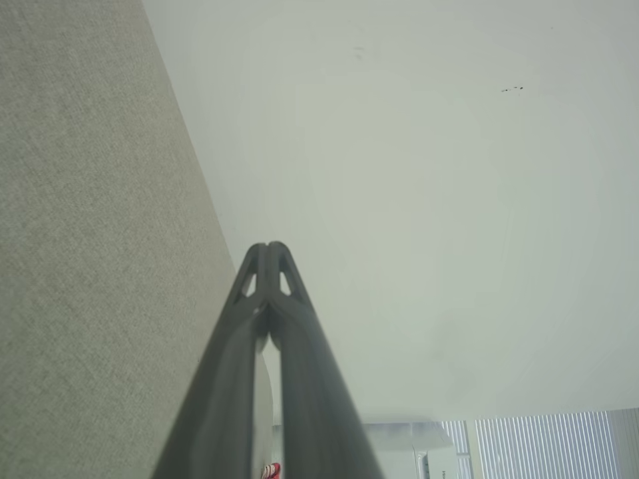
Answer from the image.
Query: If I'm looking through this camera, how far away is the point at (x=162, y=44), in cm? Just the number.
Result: 49.8
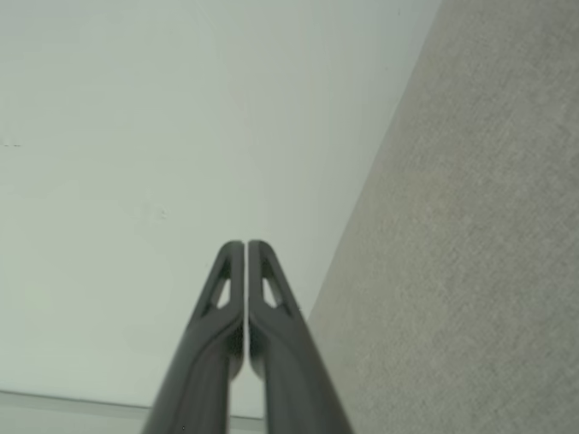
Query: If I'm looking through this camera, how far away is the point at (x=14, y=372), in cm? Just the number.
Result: 80.1
